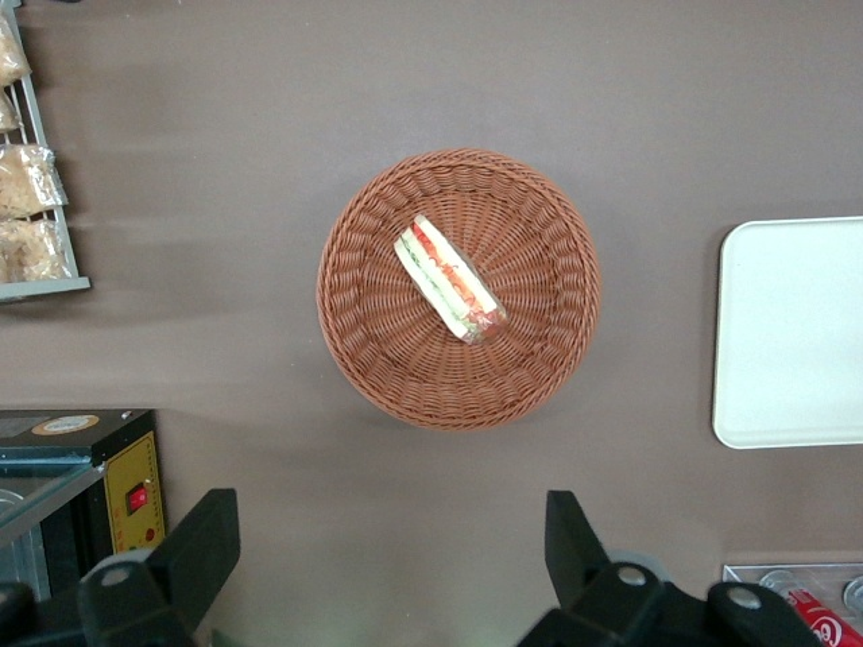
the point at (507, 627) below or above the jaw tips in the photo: below
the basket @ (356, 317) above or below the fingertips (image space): above
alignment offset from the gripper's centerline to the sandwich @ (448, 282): right: 0.026 m, up: 0.042 m
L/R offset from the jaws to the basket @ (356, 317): left: 0.073 m
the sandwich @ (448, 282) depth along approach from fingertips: 0.343 m
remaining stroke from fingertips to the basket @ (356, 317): 0.425 m
